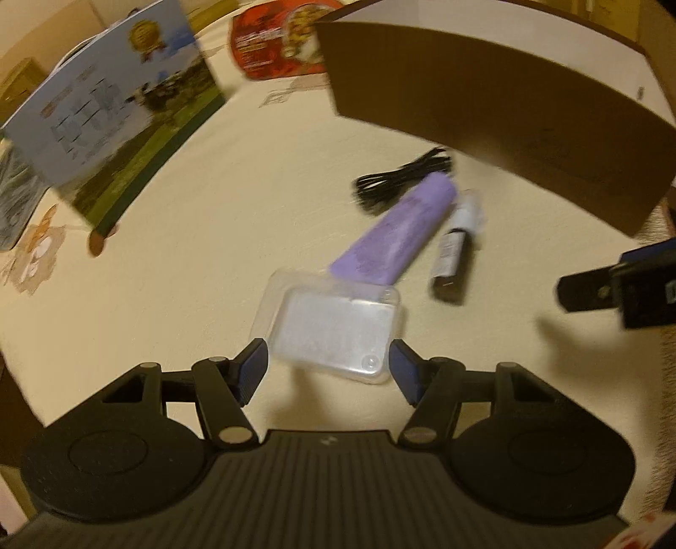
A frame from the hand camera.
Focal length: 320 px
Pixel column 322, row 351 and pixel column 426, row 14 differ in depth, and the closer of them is pixel column 322, row 351.
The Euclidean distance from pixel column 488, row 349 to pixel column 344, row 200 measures 17 cm.
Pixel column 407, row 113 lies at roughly 27 cm from the camera.
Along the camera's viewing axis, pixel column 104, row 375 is 23 cm out.
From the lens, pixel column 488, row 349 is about 18 cm away.
